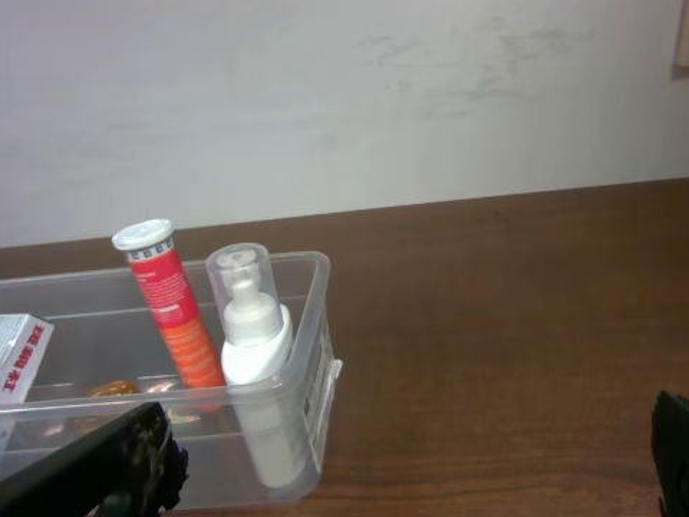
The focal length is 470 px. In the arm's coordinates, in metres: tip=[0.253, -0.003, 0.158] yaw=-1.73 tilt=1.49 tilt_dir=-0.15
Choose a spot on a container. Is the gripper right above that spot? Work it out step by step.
Container: at (106, 349)
Spot straight below the gripper: below the picture
Gap right in the picture: about -0.243 m
Gap up in the picture: about 0.214 m
Picture right, in the arm's axes = (cos(yaw), sin(yaw)) = (cos(-1.73), sin(-1.73)) = (-0.159, -0.987)
Picture up, in the arm's axes = (-sin(yaw), cos(yaw)) = (0.987, -0.159)
Move = gap right * picture right + gap up * picture up = -0.243 * (-0.159, -0.987) + 0.214 * (0.987, -0.159) = (0.250, 0.206) m
New position = tip + move = (0.253, -0.003) + (0.250, 0.206) = (0.503, 0.203) m
Distance to move = sqrt(0.250^2 + 0.206^2) = 0.324 m
Lined up (within 0.02 m)? 0.324 >= 0.02, so no
